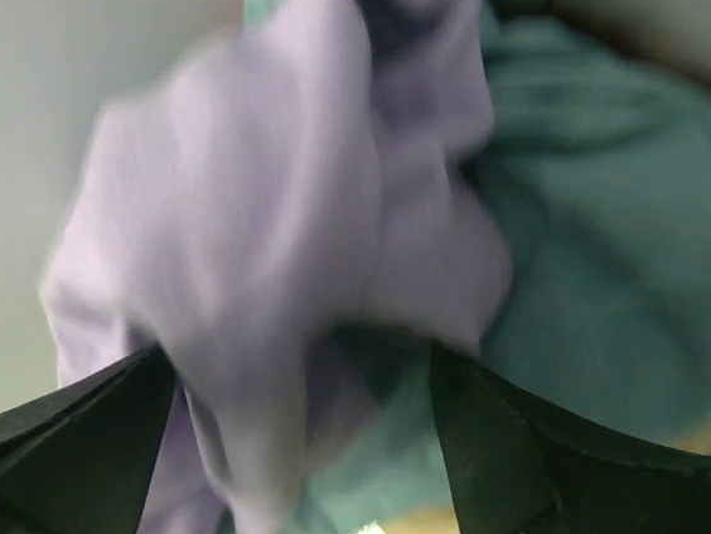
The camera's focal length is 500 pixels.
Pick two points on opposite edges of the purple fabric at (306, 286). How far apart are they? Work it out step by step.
True size ≈ 14.1 cm
Endpoints: (48, 316), (510, 263)
Size in the image = √((510 - 48)² + (316 - 263)²) = 465 px
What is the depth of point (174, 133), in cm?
12.9
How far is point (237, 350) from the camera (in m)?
0.118
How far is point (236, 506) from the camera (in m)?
0.140
